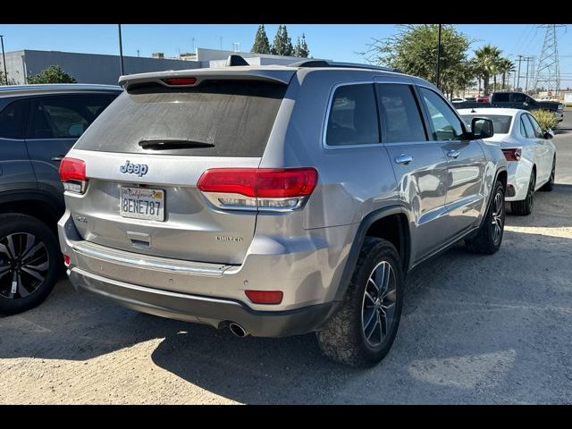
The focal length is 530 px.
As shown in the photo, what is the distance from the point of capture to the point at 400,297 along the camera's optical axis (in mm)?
3715

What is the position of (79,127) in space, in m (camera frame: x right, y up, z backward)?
(-1.96, 0.83, -4.99)

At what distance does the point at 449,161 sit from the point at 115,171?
2775mm

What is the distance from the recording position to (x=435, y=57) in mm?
23109

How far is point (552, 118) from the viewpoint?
22734 mm

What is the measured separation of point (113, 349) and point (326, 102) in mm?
2319

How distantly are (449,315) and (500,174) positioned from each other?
8.21ft

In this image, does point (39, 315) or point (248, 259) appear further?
point (39, 315)

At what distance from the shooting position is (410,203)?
3740 millimetres

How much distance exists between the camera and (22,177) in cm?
438

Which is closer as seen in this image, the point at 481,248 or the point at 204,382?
the point at 204,382

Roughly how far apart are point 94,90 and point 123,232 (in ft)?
8.75

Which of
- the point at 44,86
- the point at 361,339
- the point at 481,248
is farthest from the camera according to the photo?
the point at 481,248

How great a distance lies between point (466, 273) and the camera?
5.39 metres

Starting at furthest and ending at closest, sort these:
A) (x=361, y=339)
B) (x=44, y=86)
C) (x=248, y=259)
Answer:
(x=44, y=86)
(x=361, y=339)
(x=248, y=259)

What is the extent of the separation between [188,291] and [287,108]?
3.70 ft

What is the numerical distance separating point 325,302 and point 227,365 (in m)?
1.02

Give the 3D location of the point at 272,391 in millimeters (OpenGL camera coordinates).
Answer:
(-85, -1083, -3230)

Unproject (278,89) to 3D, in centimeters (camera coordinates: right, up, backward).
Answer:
(-4, 70, -294)

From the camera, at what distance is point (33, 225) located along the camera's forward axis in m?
4.42

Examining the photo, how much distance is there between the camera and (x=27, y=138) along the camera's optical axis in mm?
4516

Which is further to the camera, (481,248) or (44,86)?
(481,248)

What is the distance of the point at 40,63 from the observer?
3978cm
